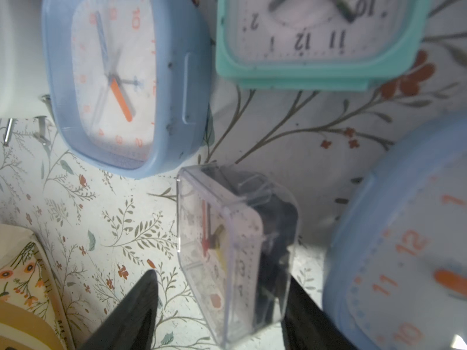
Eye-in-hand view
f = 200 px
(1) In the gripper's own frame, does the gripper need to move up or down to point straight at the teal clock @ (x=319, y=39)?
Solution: Up.
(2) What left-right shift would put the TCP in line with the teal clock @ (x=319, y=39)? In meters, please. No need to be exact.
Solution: 0.03 m to the right.
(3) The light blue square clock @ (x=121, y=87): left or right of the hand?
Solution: Left.
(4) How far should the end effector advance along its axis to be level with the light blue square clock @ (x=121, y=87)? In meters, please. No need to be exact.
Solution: About 0.05 m.
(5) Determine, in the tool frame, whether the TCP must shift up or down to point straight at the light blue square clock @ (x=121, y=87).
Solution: Up.
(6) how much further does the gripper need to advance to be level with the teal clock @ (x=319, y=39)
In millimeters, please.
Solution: About 11 mm.
